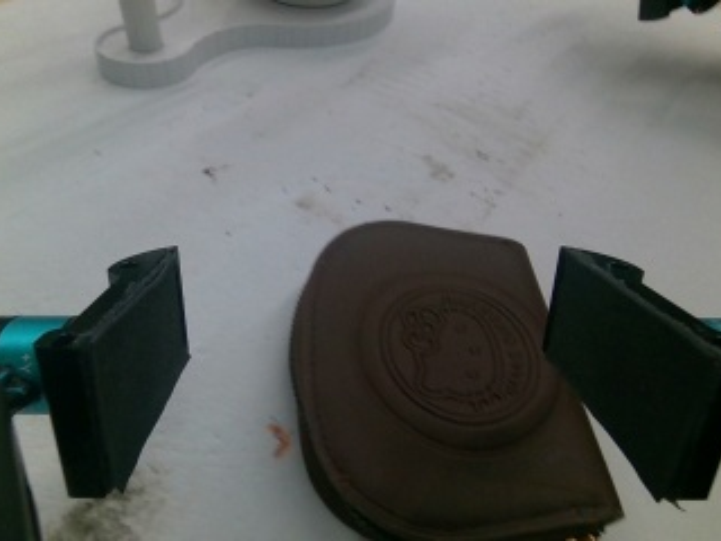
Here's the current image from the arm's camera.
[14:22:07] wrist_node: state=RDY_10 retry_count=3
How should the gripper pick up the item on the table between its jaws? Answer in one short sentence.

Close the jaws gently on its sides so the soft case isn't crushed.

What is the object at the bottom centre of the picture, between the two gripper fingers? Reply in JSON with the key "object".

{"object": "dark brown case with an embossed round emblem"}

distance from camera to the pouch at 442,373 in cm? A rough figure will do. Return JSON.

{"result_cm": 15}

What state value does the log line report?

RDY_10

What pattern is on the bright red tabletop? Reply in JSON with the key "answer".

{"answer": "The tabletop isn't bright red; it is whitish, with some dark smudges and marks."}

